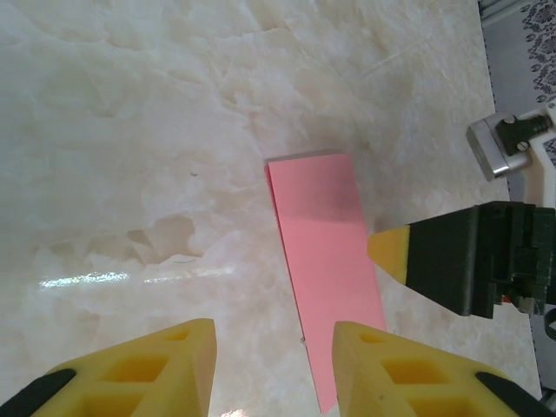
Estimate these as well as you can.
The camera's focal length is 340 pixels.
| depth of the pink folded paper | 280 mm. |
